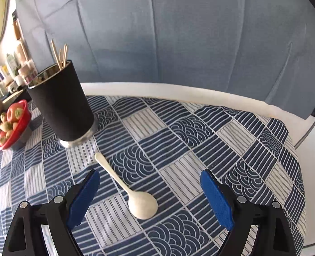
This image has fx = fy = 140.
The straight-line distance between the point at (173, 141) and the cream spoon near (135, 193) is 125 millimeters.
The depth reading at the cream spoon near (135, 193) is 192 millimeters.
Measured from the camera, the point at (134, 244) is 147 millimeters away.
